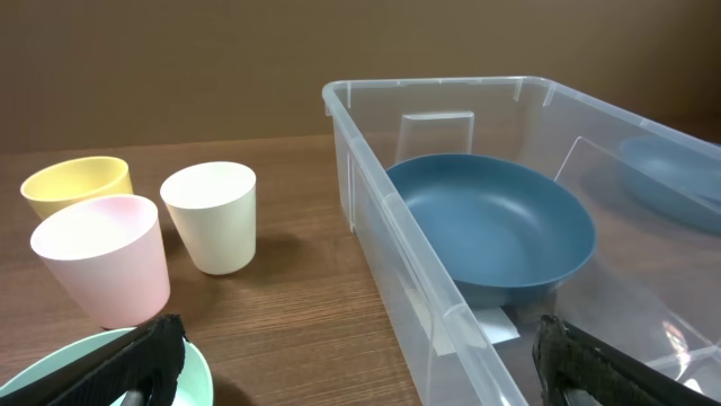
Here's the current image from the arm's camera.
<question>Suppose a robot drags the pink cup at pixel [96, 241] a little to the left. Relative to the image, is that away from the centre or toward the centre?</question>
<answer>away from the centre</answer>
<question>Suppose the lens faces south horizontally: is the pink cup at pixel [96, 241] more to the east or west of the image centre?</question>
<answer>east</answer>
